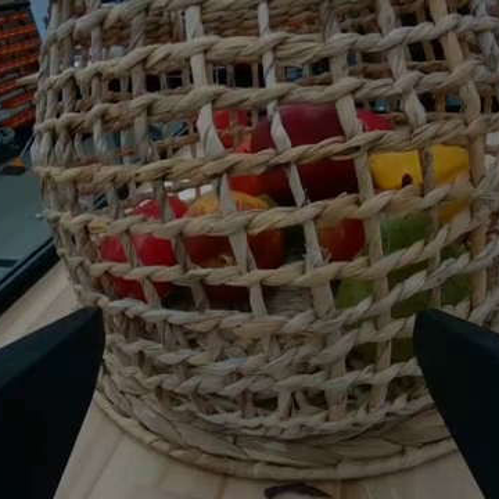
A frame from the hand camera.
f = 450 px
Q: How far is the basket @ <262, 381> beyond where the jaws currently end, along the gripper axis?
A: 76 mm.
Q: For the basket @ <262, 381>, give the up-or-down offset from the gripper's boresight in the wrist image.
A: Down by 69 mm.
